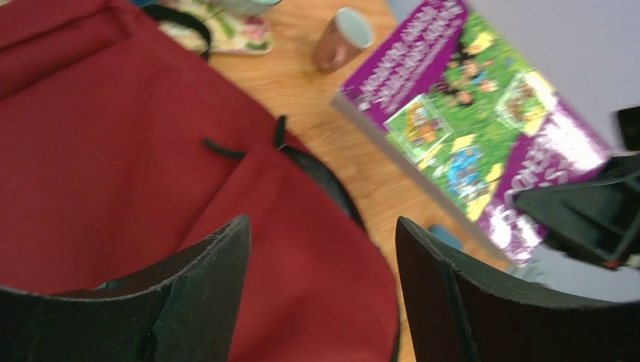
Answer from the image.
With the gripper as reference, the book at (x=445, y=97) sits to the right.
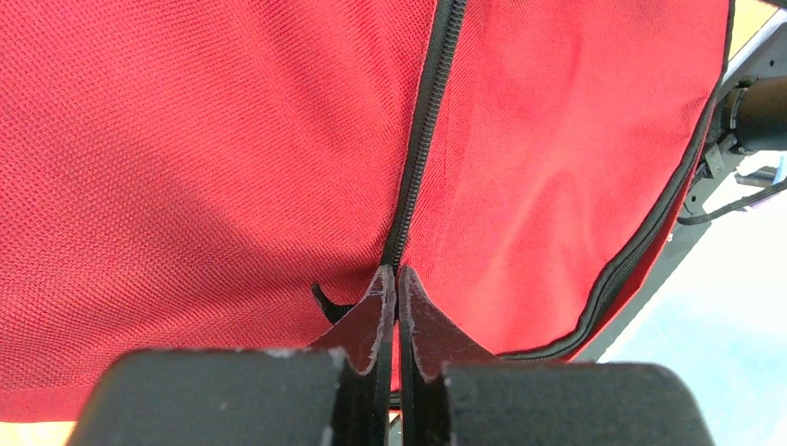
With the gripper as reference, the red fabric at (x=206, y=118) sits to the left.
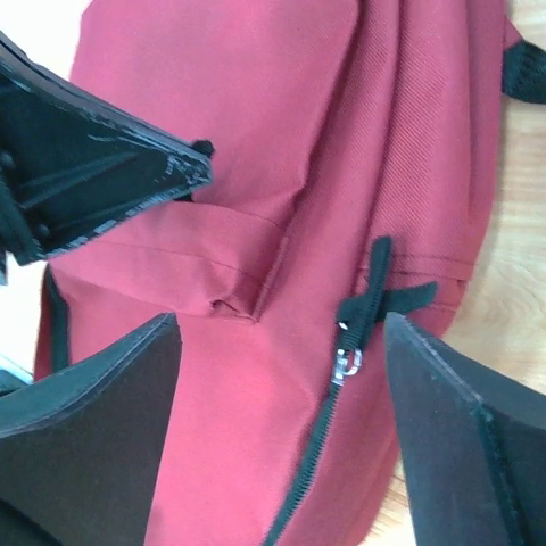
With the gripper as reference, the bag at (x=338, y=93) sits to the right.
